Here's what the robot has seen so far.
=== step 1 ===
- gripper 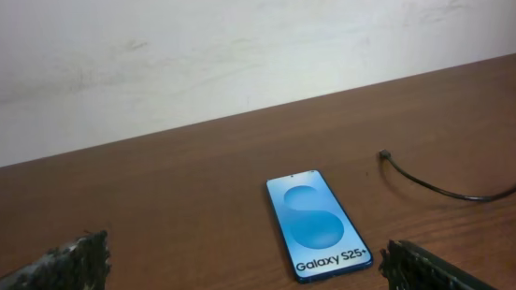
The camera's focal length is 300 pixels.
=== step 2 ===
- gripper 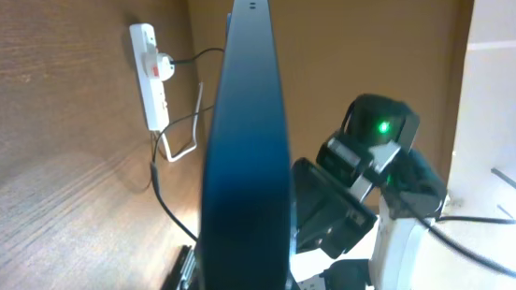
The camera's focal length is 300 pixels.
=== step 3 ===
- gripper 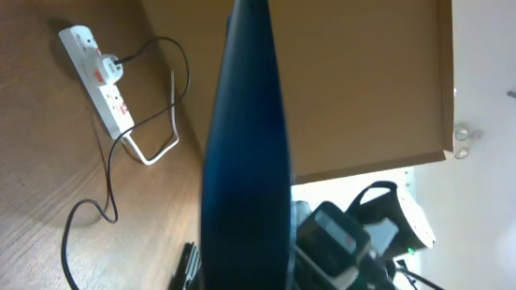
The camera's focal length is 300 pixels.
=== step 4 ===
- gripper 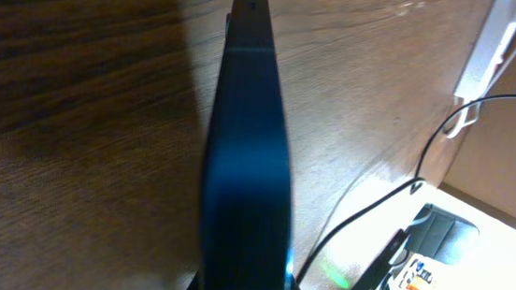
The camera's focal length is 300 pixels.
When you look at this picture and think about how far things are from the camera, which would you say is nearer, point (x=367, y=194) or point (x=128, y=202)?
point (x=128, y=202)
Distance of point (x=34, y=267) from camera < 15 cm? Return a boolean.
True
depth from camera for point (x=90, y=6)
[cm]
7.0
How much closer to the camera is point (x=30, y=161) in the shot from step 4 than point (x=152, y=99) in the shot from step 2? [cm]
52.4
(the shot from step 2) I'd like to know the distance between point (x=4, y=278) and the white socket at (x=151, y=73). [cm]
38.6
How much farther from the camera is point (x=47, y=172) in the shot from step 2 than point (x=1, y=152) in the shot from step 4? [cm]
28.3
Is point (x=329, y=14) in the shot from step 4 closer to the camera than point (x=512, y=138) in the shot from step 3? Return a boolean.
True
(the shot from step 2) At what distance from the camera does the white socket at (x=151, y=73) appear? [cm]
56.7
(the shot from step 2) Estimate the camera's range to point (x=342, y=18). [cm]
87.9
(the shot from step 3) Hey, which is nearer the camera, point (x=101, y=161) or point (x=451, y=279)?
point (x=101, y=161)
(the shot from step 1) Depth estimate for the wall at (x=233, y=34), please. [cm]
56.9
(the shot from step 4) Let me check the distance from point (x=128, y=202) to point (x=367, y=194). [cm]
27.0
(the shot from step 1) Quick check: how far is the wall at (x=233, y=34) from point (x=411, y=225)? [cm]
43.6
